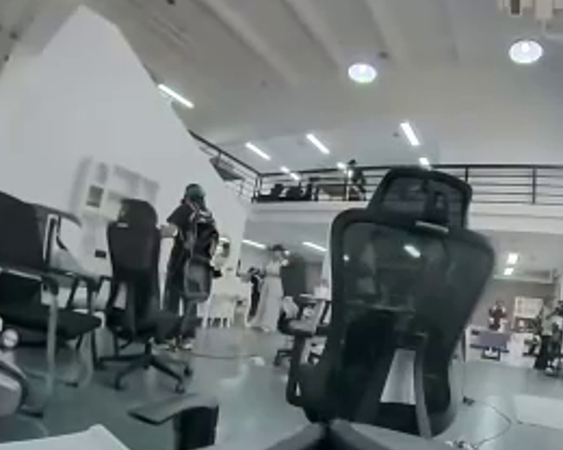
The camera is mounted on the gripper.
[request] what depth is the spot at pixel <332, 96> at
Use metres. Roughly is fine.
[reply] about 7.5 m
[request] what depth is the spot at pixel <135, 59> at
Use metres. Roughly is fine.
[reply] about 4.6 m
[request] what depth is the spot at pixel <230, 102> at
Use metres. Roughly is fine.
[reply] about 8.6 m
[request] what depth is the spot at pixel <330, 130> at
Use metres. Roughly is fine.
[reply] about 7.6 m
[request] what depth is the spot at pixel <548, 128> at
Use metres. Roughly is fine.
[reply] about 5.2 m
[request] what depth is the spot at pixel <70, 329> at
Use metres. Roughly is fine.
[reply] about 1.5 m
